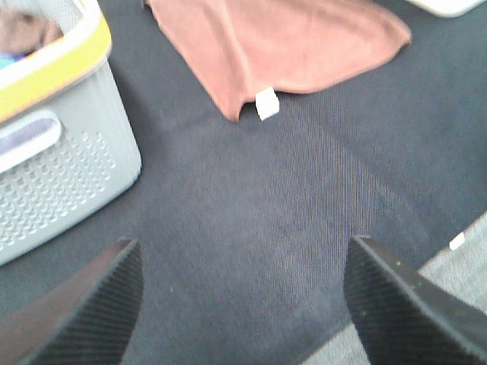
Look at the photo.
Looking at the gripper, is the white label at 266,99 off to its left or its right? Right.
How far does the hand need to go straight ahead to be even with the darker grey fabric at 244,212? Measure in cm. 25.3 cm.
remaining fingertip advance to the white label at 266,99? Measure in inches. 15.0 in.
